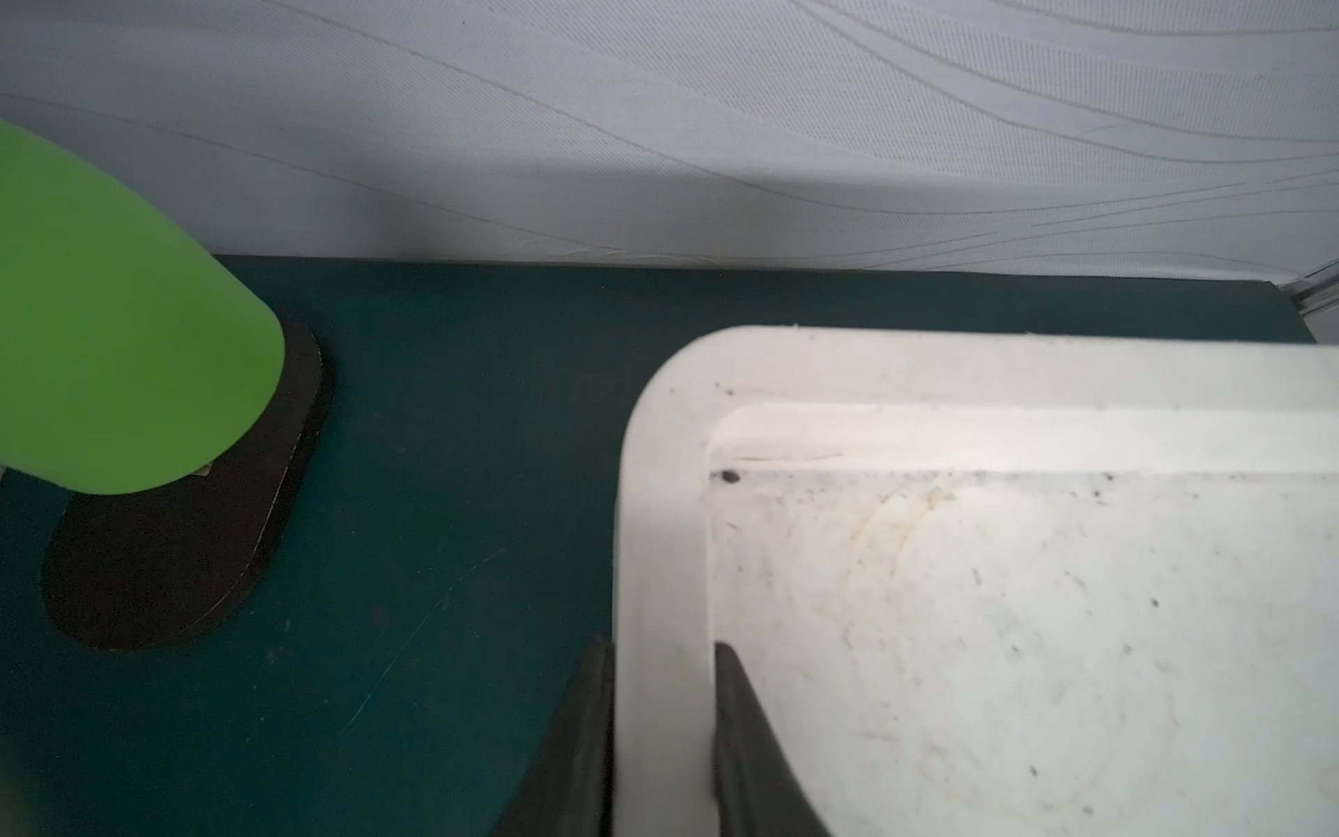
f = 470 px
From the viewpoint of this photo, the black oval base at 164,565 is 0.293m away.
